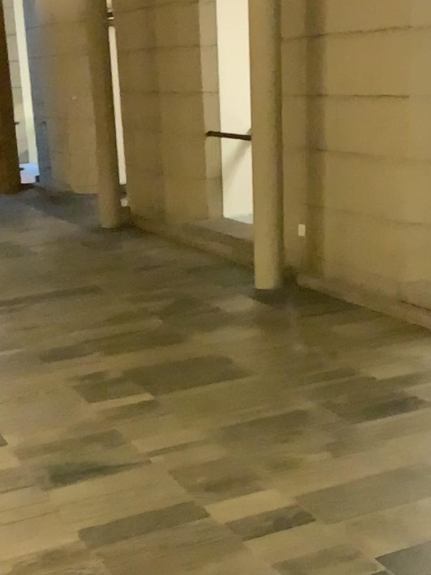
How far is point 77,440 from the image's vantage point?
3.89 metres

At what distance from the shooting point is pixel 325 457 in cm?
363

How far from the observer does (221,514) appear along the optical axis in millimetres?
3191

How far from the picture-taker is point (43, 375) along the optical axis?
4750 mm

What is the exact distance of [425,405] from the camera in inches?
163

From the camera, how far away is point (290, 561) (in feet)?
9.36

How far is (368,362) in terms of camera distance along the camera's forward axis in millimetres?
4774

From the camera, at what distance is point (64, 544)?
301 centimetres
